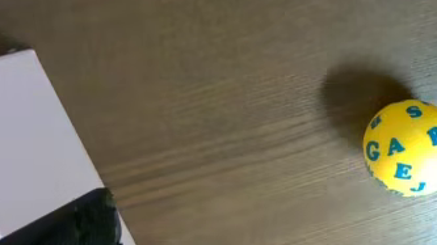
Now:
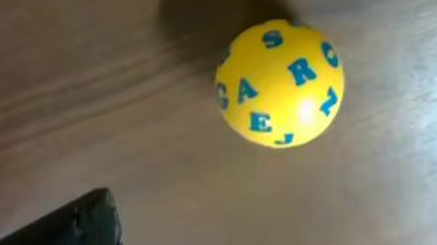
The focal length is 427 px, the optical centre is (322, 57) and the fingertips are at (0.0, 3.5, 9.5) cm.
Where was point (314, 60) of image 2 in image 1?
out of view
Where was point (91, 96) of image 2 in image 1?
[263, 146]
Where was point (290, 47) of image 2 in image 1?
[427, 118]
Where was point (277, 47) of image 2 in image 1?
[418, 117]
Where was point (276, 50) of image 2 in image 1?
[417, 119]
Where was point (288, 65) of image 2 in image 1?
[427, 130]
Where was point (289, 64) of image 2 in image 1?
[427, 130]
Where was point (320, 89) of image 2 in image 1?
out of view
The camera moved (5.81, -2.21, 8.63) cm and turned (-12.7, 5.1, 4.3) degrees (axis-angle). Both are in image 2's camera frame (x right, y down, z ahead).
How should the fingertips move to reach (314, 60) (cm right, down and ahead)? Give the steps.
Same point in image 1: out of view, so can't triangulate
Estimated depth ~ 19.7 cm
Right of the camera = (x - centre x) * depth / focal length = (314 - 322) * 19.7 / 427 = -0.4 cm
Down from the camera = (y - centre y) * depth / focal length = (60 - 57) * 19.7 / 427 = 0.1 cm
Offset = (right, down, depth) - fingertips = (-0.4, 0.1, 19.7) - (0.0, 3.5, 9.5) = (-0.4, -3.4, 10.2) cm
Between the fingers? no
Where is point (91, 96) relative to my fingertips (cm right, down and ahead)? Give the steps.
Same point in image 1: (263, 146)
Lens distortion: small
Without the rotation = (263, 146) rotated by (12.7, -5.1, -4.3) degrees = (229, 56)
Parallax in x = 229 - 91 = 138 px
Pixels from centre = 229 - 322 = -93 px
Depth = (focal length * move right - pixels from centre * move ahead) / parallax = (427 * 5.81 - (-93) * 8.63) / 138 = (2480.87 - (-802.59)) / 138 = 3283.46 / 138 = 23.8 cm
Right of the camera = (x - centre x) * depth / focal length = (91 - 322) * 23.8 / 427 = -12.9 cm
Down from the camera = (y - centre y) * depth / focal length = (96 - 57) * 23.8 / 427 = 2.2 cm
Offset = (right, down, depth) - fingertips = (-12.9, 2.2, 23.8) - (0.0, 3.5, 9.5) = (-12.9, -1.3, 14.3) cm
Between the fingers? no
